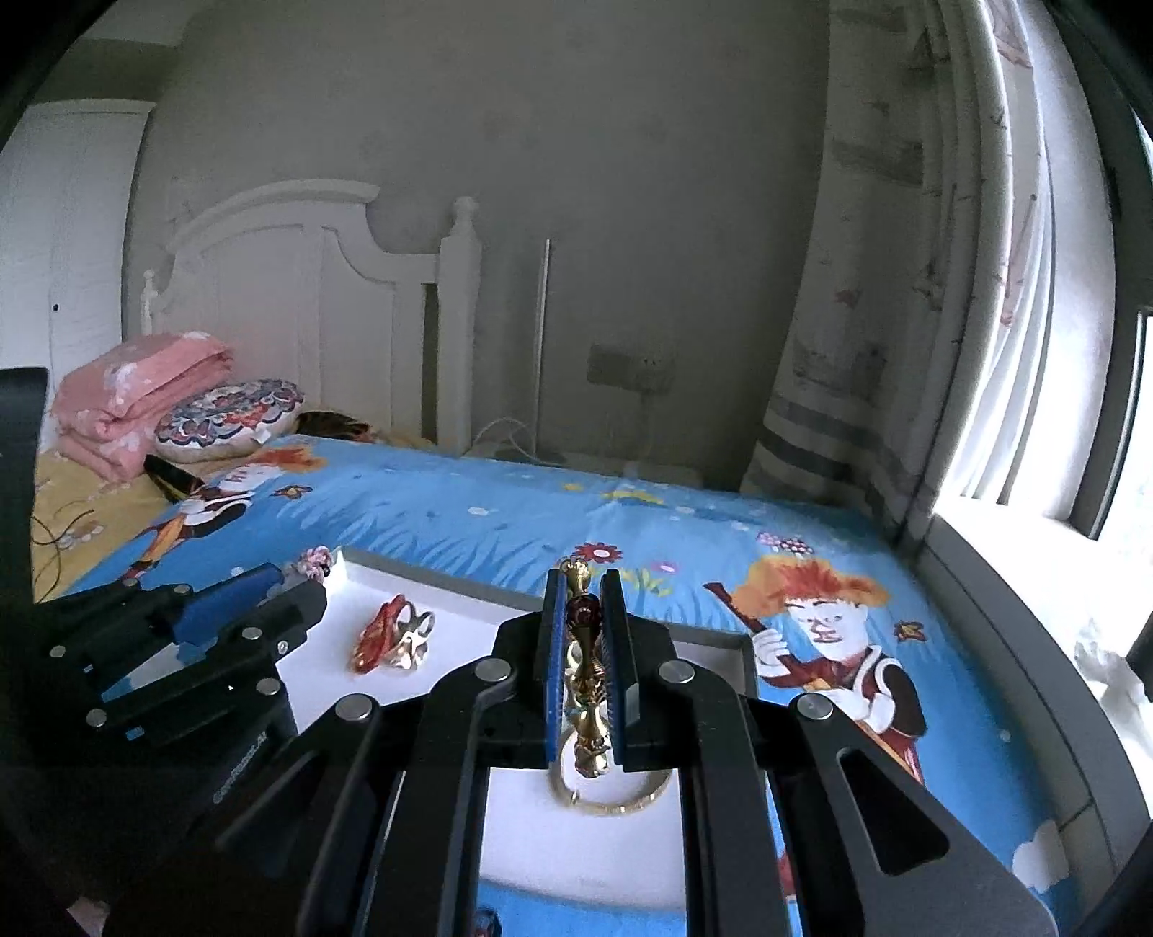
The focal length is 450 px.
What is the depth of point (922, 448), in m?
0.39
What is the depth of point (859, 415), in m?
0.58
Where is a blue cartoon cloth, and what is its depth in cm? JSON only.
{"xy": [806, 577], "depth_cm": 36.7}
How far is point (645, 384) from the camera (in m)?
0.95
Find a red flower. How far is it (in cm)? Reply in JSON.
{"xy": [602, 554], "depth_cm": 38.4}
